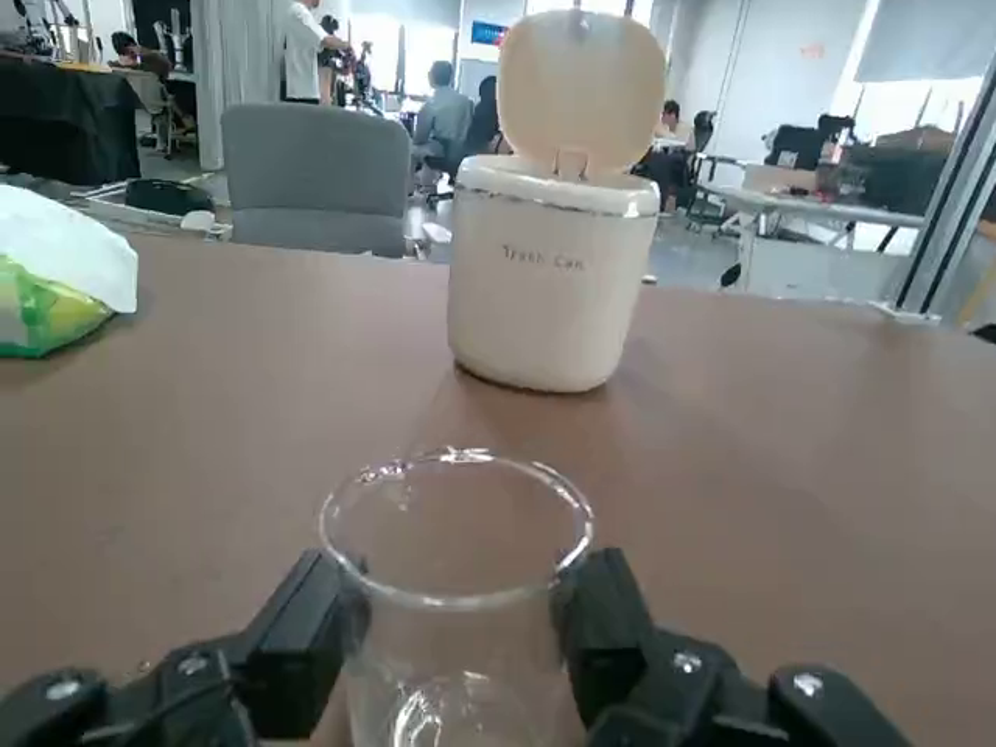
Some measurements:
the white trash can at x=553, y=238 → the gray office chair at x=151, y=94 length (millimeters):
6335
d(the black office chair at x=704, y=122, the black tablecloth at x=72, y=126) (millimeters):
4999
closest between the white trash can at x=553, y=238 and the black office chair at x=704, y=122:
white trash can
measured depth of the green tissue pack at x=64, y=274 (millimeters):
381
